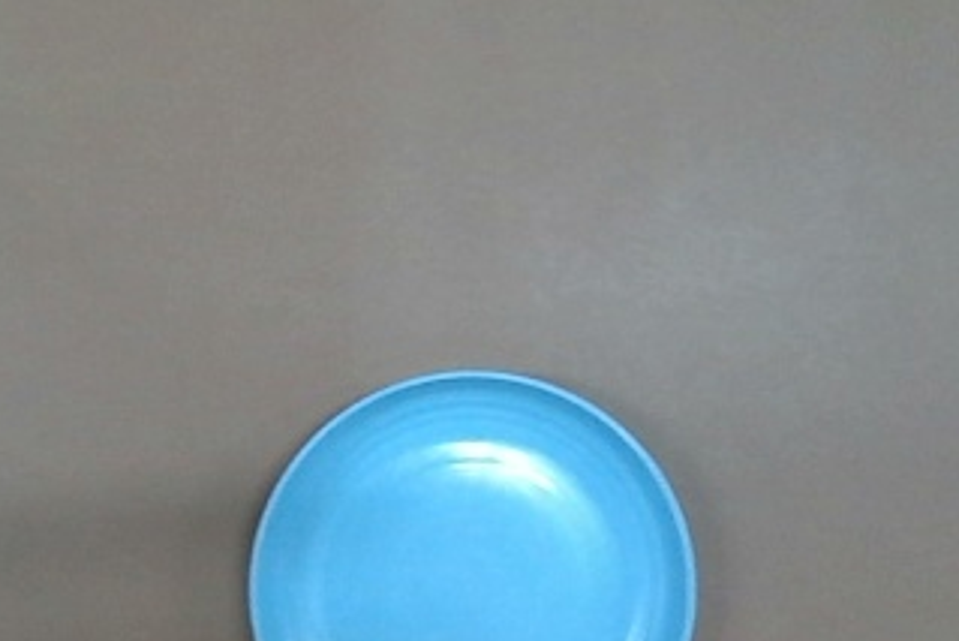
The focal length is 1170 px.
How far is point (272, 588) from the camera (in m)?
0.526
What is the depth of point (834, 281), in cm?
52.5
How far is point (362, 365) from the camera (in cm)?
53.5
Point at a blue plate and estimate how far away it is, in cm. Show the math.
Location: (470, 582)
Opposite edges: (251, 591), (692, 591)
Size in the image = 692 − 251 = 441 px
True size ≈ 19.7 cm
Distance = focal length × true size ÷ size in the image = 1170 × 19.7 ÷ 441 = 52.3 cm
